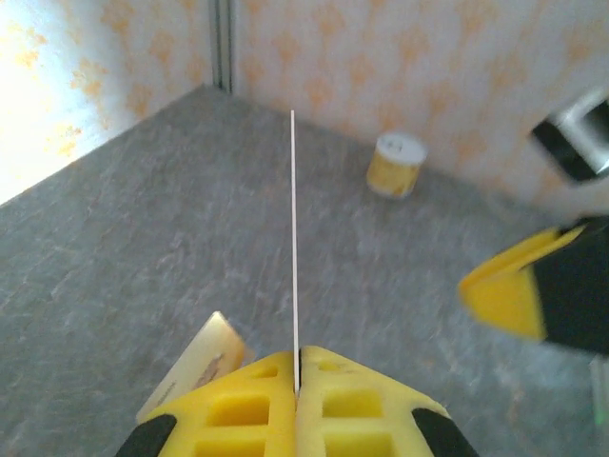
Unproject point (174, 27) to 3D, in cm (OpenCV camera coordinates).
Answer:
(-20.5, -33.0, 60.7)

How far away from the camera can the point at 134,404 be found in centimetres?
32.9

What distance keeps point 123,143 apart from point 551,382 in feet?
2.102

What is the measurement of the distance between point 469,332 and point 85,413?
15.38 inches

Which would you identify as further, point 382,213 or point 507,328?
point 382,213

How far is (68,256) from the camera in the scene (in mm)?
425

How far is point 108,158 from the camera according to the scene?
1.804ft

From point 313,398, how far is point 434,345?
1.234 feet

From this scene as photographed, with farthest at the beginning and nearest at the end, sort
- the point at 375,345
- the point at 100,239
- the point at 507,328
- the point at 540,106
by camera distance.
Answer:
the point at 540,106
the point at 100,239
the point at 375,345
the point at 507,328

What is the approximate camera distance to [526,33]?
0.495 meters

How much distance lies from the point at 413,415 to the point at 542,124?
199 millimetres

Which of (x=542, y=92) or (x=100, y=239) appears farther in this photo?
(x=542, y=92)

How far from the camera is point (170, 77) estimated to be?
0.646 meters

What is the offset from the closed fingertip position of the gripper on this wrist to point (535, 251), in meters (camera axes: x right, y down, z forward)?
(0.118, -0.023, 0.095)

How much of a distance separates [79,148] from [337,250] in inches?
15.73

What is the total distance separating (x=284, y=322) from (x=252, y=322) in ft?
0.113

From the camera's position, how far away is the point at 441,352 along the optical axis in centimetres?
39.7

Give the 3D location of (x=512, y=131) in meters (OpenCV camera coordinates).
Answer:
(0.331, -0.152, 0.577)

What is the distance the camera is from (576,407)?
1.226ft

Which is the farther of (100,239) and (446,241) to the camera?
(446,241)

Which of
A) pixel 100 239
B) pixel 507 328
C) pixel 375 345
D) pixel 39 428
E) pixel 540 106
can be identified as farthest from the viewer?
pixel 540 106

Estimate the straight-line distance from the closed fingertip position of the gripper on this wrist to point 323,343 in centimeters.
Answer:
30.8

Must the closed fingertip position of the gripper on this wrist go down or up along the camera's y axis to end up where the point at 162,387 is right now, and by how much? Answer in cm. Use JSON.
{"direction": "down", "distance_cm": 6.8}

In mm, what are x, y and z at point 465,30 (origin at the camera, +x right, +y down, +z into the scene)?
(235, -281, 526)

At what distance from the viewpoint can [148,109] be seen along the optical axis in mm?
630

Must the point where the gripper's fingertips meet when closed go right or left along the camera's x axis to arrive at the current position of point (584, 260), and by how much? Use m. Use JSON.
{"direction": "right", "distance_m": 0.123}

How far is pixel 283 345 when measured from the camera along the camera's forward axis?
383 millimetres
